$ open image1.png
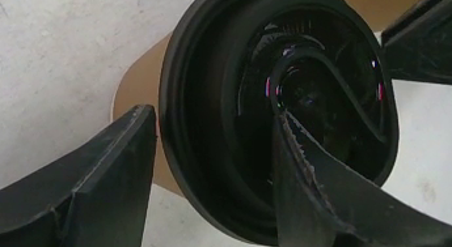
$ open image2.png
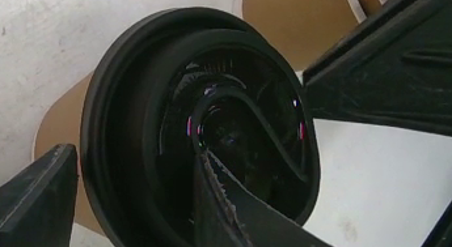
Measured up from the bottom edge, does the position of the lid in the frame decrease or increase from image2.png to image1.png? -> increase
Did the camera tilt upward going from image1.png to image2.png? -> yes
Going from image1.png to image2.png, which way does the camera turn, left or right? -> right
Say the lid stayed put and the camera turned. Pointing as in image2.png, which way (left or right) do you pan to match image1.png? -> left
